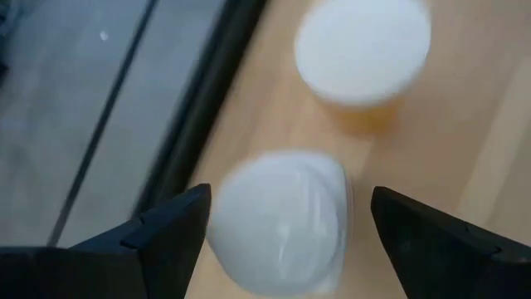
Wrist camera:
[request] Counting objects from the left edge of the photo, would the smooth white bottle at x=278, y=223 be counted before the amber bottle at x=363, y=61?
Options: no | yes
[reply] yes
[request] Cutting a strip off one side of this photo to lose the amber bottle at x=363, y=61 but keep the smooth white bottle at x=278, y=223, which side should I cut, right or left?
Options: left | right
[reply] right
